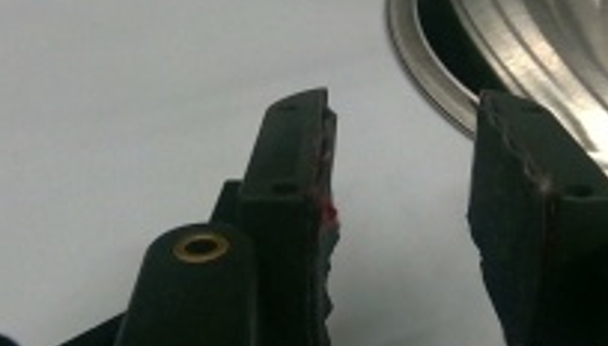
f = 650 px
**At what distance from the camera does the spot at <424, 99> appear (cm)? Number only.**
17.2

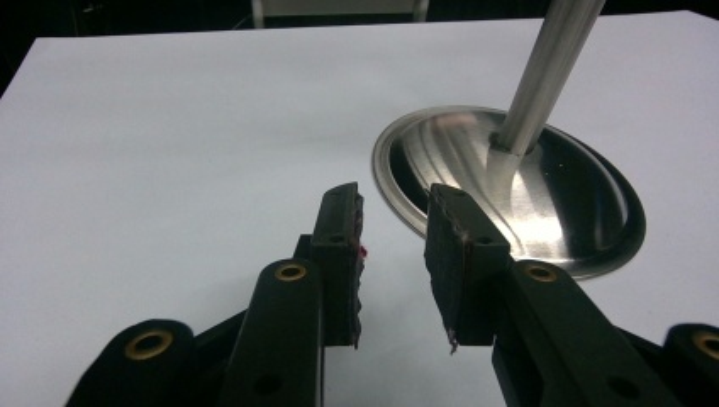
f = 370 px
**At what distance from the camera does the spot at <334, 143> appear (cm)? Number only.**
22.0

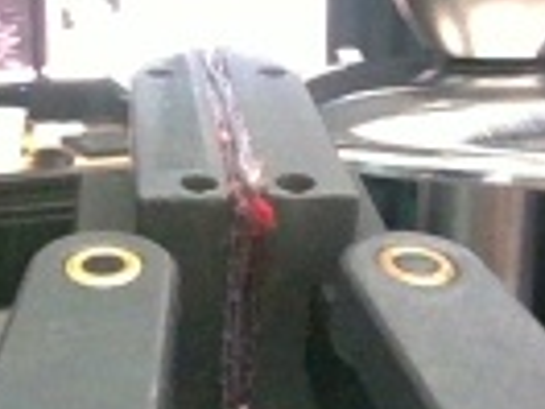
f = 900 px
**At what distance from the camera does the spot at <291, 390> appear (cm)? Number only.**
9.1

